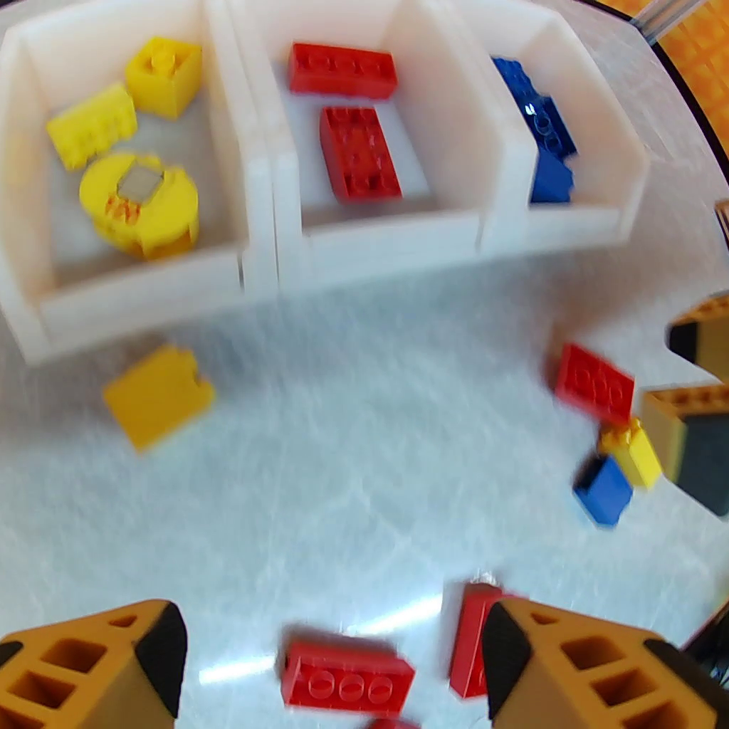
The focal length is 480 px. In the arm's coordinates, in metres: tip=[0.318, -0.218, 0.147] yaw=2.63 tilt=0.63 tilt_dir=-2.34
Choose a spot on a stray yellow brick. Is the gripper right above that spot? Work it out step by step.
Stray yellow brick: at (156, 398)
Going straight down, the gripper lands at: (244, 514)
Offset right in the image ≈ -0.040 m
Offset up in the image ≈ 0.053 m
Image right, in the arm's axes = (cos(yaw), sin(yaw)) = (cos(2.63), sin(2.63)) = (-0.872, 0.490)
Image up, in the arm's axes = (-sin(yaw), cos(yaw)) = (-0.490, -0.872)
Move = offset right × image right + offset up × image up = -0.040 × (-0.872, 0.490) + 0.053 × (-0.490, -0.872) = (0.009, -0.066) m
New position = tip + move = (0.318, -0.218) + (0.009, -0.066) = (0.327, -0.284) m
Length of the move = √(0.009² + (-0.066)²) = 0.067 m
Lined up (within 0.02 m)? 0.067 ≥ 0.02, so no
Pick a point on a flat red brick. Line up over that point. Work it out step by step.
Flat red brick: at (346, 683)
Going straight down, the gripper lands at: (244, 514)
Offset right in the image ≈ 0.044 m
Offset up in the image ≈ -0.087 m
Image right, in the arm's axes = (cos(yaw), sin(yaw)) = (cos(2.63), sin(2.63)) = (-0.872, 0.490)
Image up, in the arm's axes = (-sin(yaw), cos(yaw)) = (-0.490, -0.872)
Move = offset right × image right + offset up × image up = 0.044 × (-0.872, 0.490) + (-0.087) × (-0.490, -0.872) = (0.004, 0.097) m
New position = tip + move = (0.318, -0.218) + (0.004, 0.097) = (0.322, -0.121) m
Length of the move = √(0.004² + 0.097²) = 0.097 m
Already lined up (within 0.02 m)? 0.097 ≥ 0.02, so no
